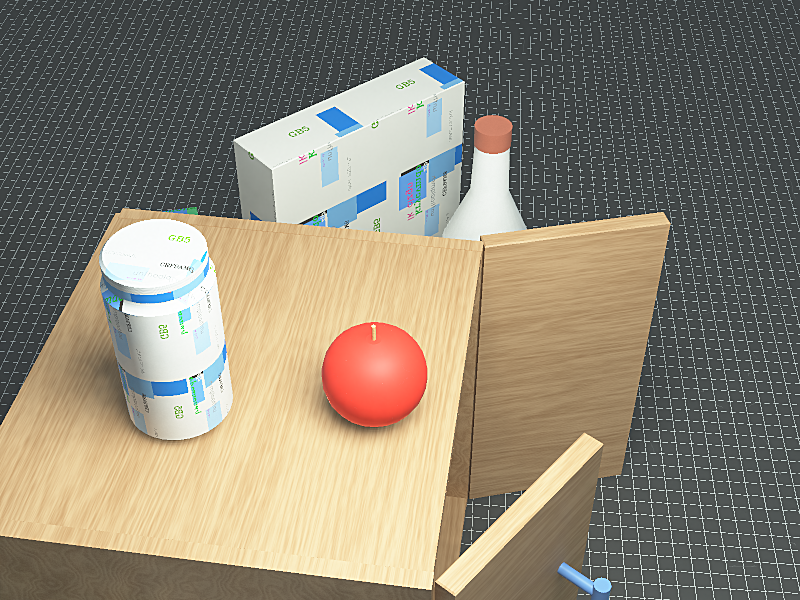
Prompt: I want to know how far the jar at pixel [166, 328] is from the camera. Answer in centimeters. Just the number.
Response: 62.3

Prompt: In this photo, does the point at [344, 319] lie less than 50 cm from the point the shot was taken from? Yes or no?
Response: no

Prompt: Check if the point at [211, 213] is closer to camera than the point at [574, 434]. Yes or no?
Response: no

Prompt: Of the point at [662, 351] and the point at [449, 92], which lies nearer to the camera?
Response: point at [449, 92]

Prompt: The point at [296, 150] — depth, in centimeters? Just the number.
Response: 92.6

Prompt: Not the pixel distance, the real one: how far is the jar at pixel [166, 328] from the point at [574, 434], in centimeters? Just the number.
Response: 46.6

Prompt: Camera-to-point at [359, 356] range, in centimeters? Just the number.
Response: 66.3

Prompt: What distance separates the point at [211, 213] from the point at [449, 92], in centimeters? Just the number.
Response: 42.6

